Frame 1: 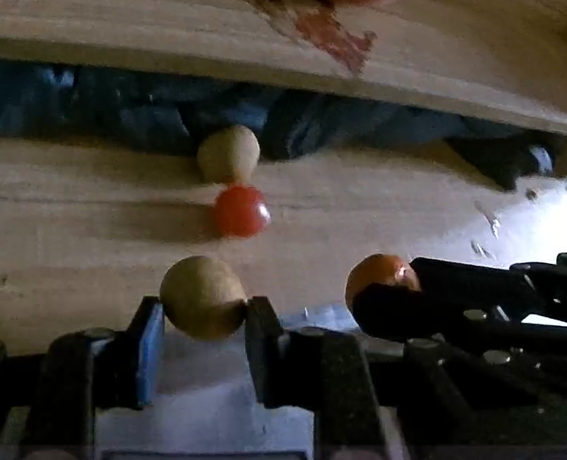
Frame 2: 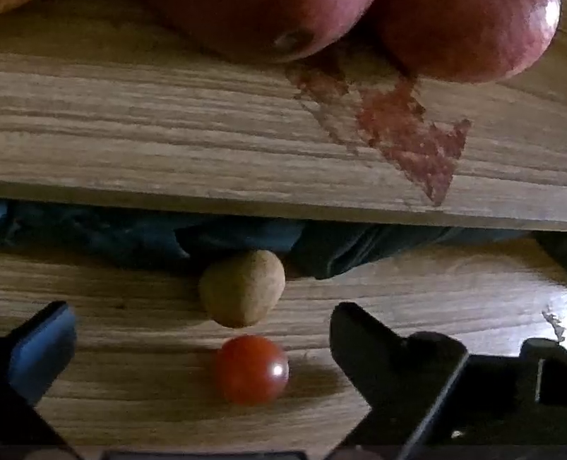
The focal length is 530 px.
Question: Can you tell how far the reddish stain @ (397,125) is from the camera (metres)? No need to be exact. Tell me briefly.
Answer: Maybe 0.16m.

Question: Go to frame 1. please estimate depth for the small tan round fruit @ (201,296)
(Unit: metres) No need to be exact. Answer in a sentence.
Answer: It's about 0.15m away.

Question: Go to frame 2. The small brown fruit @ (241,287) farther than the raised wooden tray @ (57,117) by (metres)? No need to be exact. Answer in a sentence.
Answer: My estimate is 0.05m.

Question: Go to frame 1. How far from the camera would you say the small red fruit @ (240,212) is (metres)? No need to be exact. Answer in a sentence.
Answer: That's 0.23m.

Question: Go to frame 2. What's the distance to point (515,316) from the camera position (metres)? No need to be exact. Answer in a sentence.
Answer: Point (515,316) sits about 0.25m away.

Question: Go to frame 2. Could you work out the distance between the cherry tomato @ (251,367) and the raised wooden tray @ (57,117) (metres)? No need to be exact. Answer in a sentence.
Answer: I'd say 0.10m.

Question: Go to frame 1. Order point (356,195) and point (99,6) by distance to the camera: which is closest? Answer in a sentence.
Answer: That would be point (99,6).

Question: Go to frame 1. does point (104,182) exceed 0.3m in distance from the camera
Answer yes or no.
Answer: no

